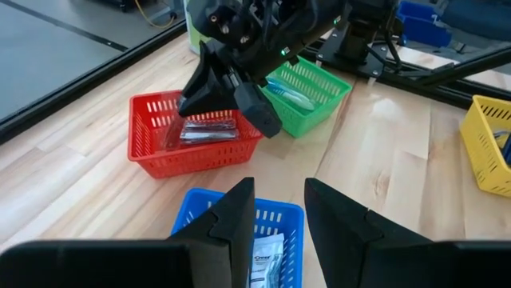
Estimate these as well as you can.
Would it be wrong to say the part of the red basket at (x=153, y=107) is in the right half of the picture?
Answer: Yes
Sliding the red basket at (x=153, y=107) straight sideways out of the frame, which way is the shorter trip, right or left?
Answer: Left
